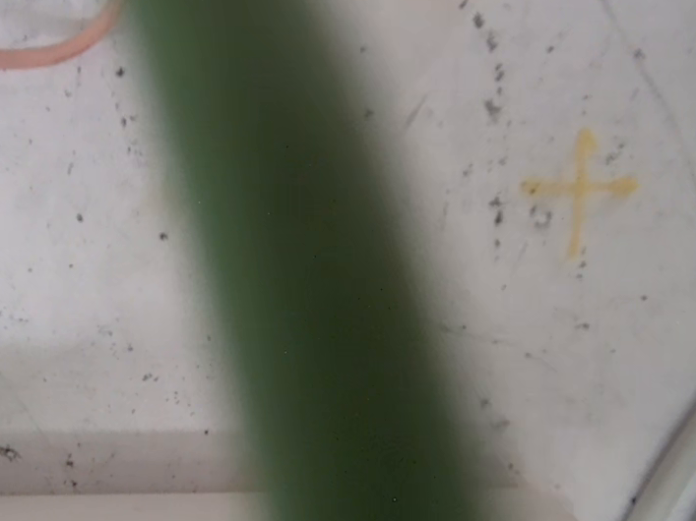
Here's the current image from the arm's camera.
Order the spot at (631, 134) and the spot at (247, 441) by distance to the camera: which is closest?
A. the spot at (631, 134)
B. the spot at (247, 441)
B
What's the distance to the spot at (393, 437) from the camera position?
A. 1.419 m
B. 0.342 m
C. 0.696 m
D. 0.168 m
D
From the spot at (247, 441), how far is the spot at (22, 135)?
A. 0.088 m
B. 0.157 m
A
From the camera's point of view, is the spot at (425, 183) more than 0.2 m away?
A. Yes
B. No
B
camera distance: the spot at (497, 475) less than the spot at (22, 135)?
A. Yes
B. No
B
